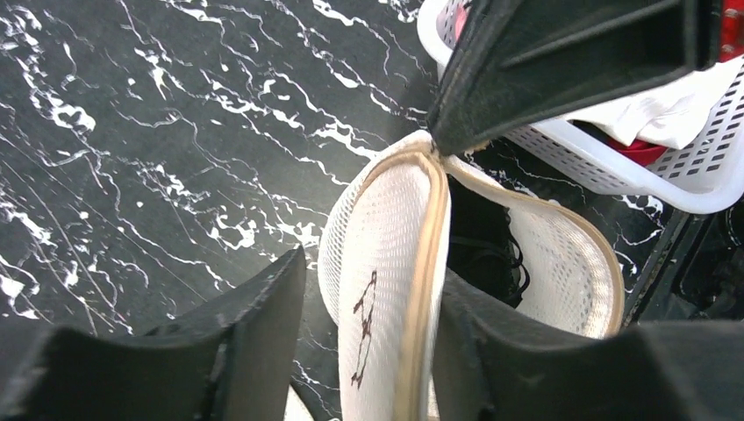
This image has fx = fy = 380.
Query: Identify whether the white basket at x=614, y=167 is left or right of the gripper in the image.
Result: The answer is right.
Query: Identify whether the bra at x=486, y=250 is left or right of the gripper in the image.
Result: The answer is right.
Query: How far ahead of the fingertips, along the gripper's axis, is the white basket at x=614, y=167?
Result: 0.112 meters more.
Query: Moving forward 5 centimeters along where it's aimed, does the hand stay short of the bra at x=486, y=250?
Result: Yes.
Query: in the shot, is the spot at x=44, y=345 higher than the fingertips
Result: No.
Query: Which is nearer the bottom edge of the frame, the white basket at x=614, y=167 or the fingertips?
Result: The fingertips are nearer the bottom of the frame than the white basket at x=614, y=167.
